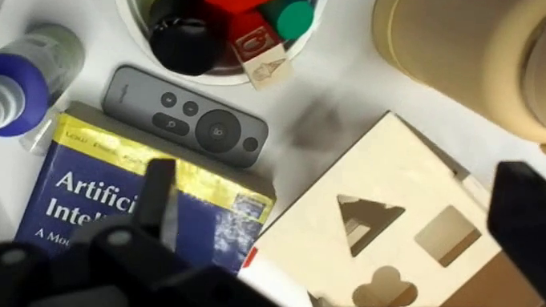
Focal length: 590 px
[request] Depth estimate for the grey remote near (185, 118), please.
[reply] The depth is 49.2 cm.
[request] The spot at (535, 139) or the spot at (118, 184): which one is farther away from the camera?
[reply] The spot at (118, 184), by depth.
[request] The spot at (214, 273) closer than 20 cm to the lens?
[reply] Yes
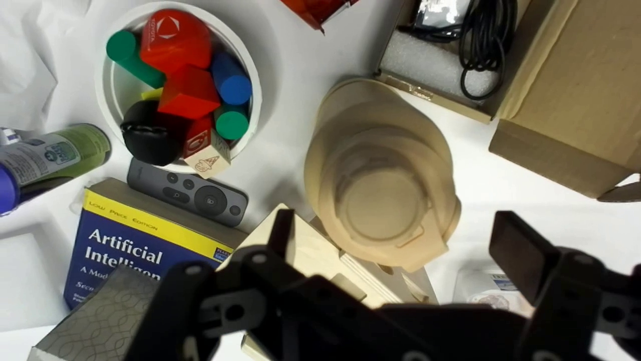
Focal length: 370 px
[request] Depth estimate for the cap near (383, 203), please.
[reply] The depth is 15.9 cm.
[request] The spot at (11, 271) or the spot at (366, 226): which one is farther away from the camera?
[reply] The spot at (11, 271), by depth.
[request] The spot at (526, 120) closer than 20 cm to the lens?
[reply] No
